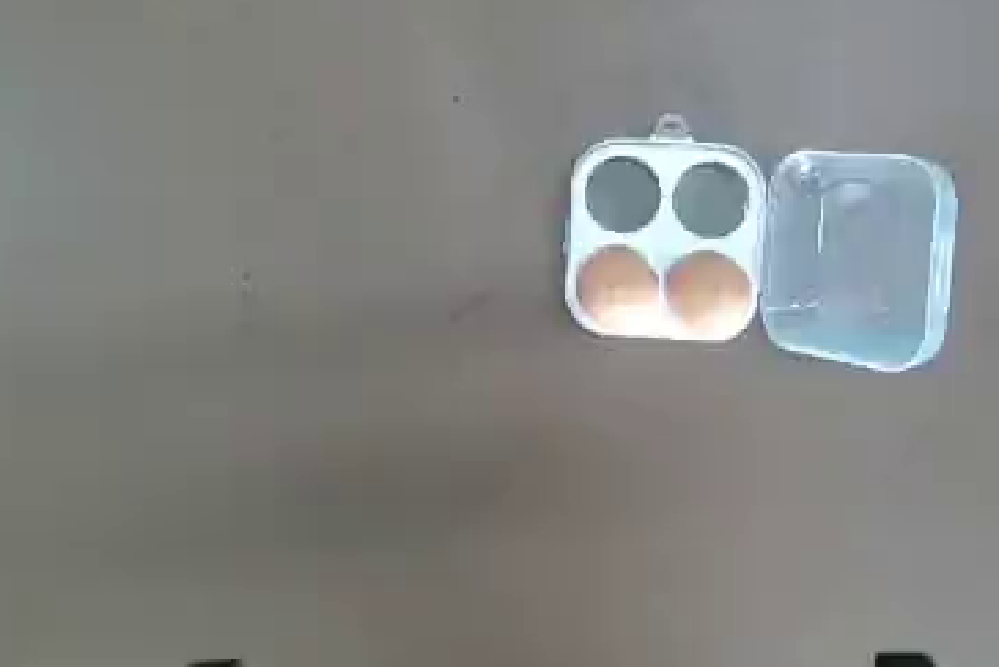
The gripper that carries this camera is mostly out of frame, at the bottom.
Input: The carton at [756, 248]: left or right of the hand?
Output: My answer: right.
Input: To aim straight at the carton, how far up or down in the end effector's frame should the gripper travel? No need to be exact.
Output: Just 30 mm up.
